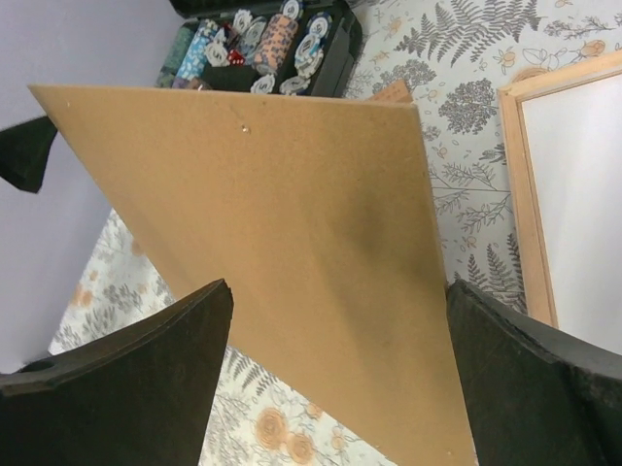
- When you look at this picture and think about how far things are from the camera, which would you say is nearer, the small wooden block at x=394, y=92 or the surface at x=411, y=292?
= surface at x=411, y=292
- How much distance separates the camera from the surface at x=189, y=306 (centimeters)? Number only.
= 11.6
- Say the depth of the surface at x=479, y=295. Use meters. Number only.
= 0.118
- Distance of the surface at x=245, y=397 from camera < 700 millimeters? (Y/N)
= Y
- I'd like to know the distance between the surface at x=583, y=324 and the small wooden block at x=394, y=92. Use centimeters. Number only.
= 29.5
